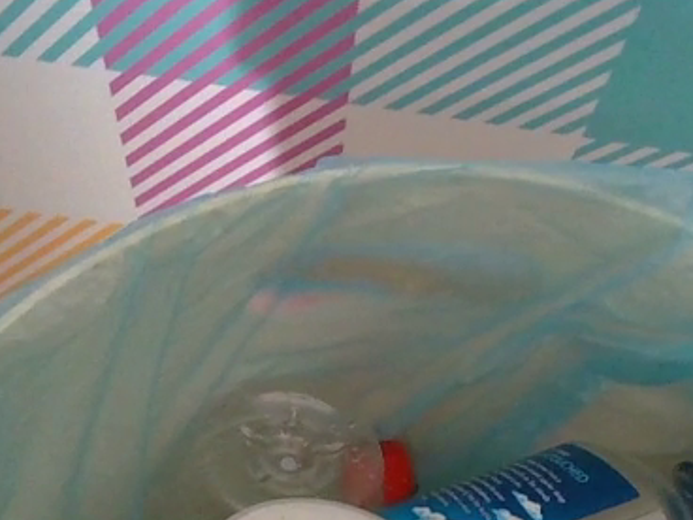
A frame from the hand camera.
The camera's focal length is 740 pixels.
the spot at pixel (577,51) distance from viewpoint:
24.3 cm
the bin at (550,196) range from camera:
18.8 cm
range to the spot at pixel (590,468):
19.4 cm
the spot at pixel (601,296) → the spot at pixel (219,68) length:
15.3 cm
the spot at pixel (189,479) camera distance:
21.6 cm
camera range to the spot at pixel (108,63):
26.9 cm
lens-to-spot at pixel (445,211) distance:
19.5 cm
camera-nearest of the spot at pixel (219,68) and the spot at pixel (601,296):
the spot at pixel (601,296)
